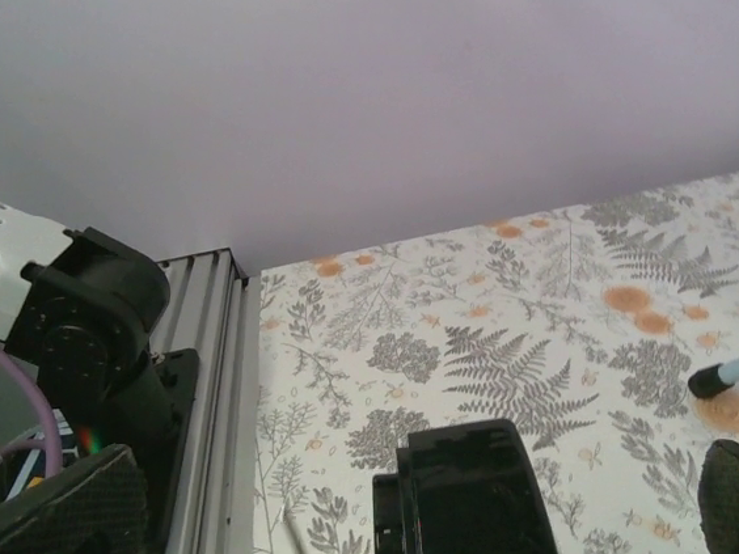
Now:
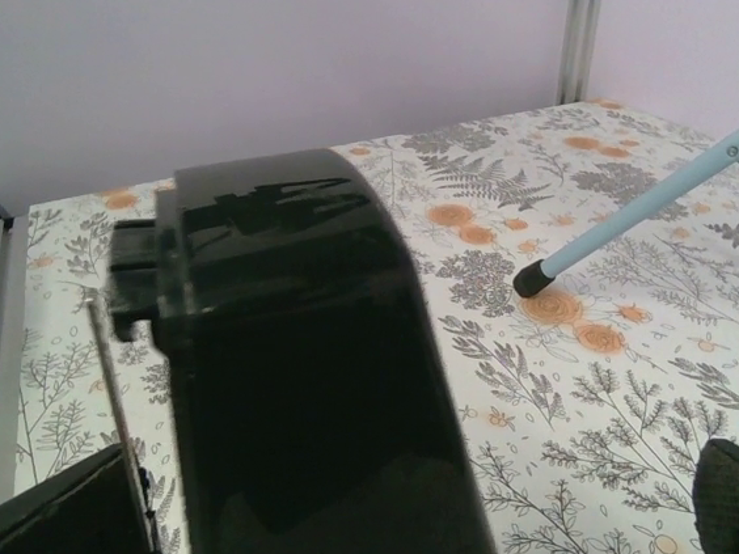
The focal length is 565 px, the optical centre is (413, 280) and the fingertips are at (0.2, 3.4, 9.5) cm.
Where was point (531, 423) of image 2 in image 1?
[698, 541]
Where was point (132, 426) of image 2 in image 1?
[337, 486]
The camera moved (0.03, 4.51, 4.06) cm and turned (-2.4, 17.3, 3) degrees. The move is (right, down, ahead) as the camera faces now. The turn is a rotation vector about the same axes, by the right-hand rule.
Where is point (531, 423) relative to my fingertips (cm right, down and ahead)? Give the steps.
Same point in image 1: (698, 541)
Lens distortion: small
With the camera's turn undone = (698, 541) rotated by (2.4, -17.3, -3) degrees = (515, 480)
Shift in y = 480 - 423 = 57 px
Pixels from centre = 480 - 280 = 200 px
Depth = (focal length × move down - pixels from centre × move ahead) / shift = (565 × 4.51 - 200 × 4.06) / 57 = (2548.15 - 812) / 57 = 1736.15 / 57 = 30.5 cm
Right of the camera = (x - centre x) × depth / focal length = (531 - 413) × 30.5 / 565 = 6.4 cm
Down from the camera = (y - centre y) × depth / focal length = (423 - 280) × 30.5 / 565 = 7.7 cm
From the fingertips = (right, down, depth) - fingertips = (6.4, 7.7, 30.5) - (0.2, 3.4, 9.5) = (6.2, 4.3, 21.0) cm
Would the fingertips close on that exact spot? no
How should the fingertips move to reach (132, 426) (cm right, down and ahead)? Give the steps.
Same point in image 1: (337, 486)
Lens distortion: small
With the camera's turn undone = (337, 486) rotated by (2.4, -17.3, -3) degrees = (164, 485)
Shift in y = 485 - 426 = 59 px
Pixels from centre = 485 - 280 = 205 px
Depth = (focal length × move down - pixels from centre × move ahead) / shift = (565 × 4.51 - 205 × 4.06) / 59 = (2548.15 - 832.3) / 59 = 1715.85 / 59 = 29.1 cm
Right of the camera ≈ -14.6 cm
Down from the camera ≈ 7.6 cm
From the fingertips = (right, down, depth) - fingertips = (-14.6, 7.6, 29.1) - (0.2, 3.4, 9.5) = (-14.8, 4.2, 19.6) cm
Would the fingertips close on that exact spot? no
